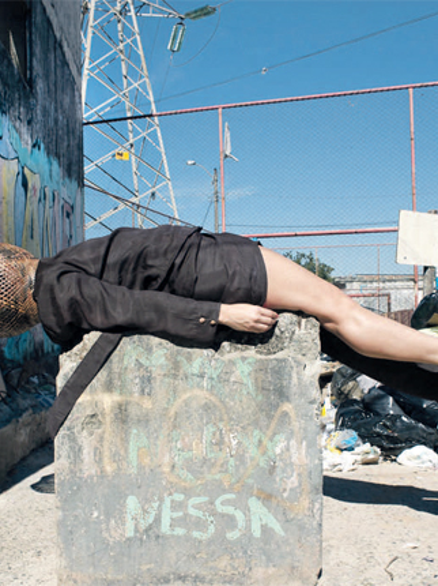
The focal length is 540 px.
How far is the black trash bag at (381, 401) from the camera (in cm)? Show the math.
Endpoints: (369, 389), (406, 415)
True size ≈ 39.4 cm
Size in pixels = √((406 - 369)² + (415 - 389)²) = 45 px
Distance from the camera = focal length · true size / size in pixels = 540 · 39.4 / 45 = 472.8 cm
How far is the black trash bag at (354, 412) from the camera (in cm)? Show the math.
Endpoints: (335, 415), (373, 415)
True size ≈ 34.2 cm
Size in pixels = 373 - 335 = 38 px
Distance from the camera = focal length · true size / size in pixels = 540 · 34.2 / 38 = 486.0 cm
